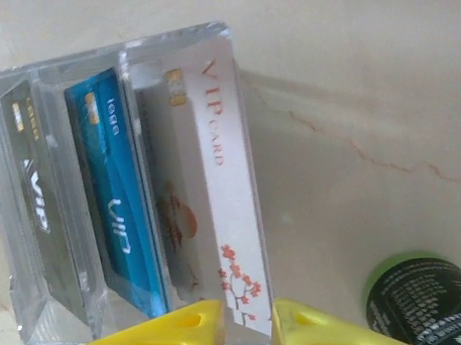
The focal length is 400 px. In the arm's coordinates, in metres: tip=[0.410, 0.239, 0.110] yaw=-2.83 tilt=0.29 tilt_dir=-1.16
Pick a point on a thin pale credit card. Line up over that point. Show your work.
Thin pale credit card: at (26, 136)
Going straight down, the gripper lands at: (251, 271)
Offset right in the picture ≈ -0.085 m
Offset up in the picture ≈ 0.038 m
Picture right, in the arm's axes = (cos(yaw), sin(yaw)) = (cos(-2.83), sin(-2.83)) = (-0.952, -0.307)
Picture up, in the arm's axes = (-sin(yaw), cos(yaw)) = (0.307, -0.952)
Move = offset right × picture right + offset up × picture up = -0.085 × (-0.952, -0.307) + 0.038 × (0.307, -0.952) = (0.093, -0.010) m
Goal = tip + move = (0.410, 0.239) + (0.093, -0.010) = (0.503, 0.229) m
Distance to move = √(0.093² + (-0.010)²) = 0.094 m
Lined up before the move (within 0.02 m)? 0.094 ≥ 0.02, so no
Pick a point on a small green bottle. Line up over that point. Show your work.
Small green bottle: at (423, 303)
Going straight down, the gripper lands at: (251, 271)
Offset right in the picture ≈ 0.061 m
Offset up in the picture ≈ -0.020 m
Picture right, in the arm's axes = (cos(yaw), sin(yaw)) = (cos(-2.83), sin(-2.83)) = (-0.952, -0.307)
Picture up, in the arm's axes = (-sin(yaw), cos(yaw)) = (0.307, -0.952)
Move = offset right × picture right + offset up × picture up = 0.061 × (-0.952, -0.307) + (-0.020) × (0.307, -0.952) = (-0.064, 0.000) m
Goal = tip + move = (0.410, 0.239) + (-0.064, 0.000) = (0.346, 0.239) m
Distance to move = √((-0.064)² + 0.000²) = 0.064 m
Lined up before the move (within 0.02 m)? 0.064 ≥ 0.02, so no
